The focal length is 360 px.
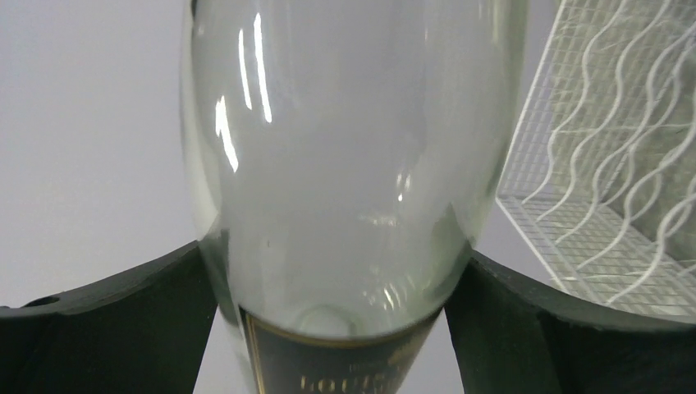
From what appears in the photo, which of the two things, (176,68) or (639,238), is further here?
(176,68)

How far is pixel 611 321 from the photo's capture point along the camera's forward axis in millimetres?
63

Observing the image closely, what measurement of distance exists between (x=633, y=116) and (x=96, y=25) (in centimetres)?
76.6

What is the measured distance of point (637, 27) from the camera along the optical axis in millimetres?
431

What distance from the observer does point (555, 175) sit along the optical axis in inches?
18.86

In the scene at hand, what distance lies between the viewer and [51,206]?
0.517 meters

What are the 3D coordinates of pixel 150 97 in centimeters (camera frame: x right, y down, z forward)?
(-30.5, -15.8, 54.5)

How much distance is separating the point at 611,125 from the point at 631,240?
158mm

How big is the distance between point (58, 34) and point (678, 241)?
858 millimetres

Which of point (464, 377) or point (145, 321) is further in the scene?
point (464, 377)

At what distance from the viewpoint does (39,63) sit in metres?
0.531

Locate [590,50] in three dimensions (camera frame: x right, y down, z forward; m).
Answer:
(0.354, -0.216, 0.509)

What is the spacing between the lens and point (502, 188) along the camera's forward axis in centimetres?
45.8

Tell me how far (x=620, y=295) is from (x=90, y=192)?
2.193ft

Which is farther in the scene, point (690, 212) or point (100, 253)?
point (100, 253)

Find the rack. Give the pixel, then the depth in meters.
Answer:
(608, 164), 0.448 meters

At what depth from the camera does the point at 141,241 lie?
1.724 feet

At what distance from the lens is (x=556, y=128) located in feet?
1.867
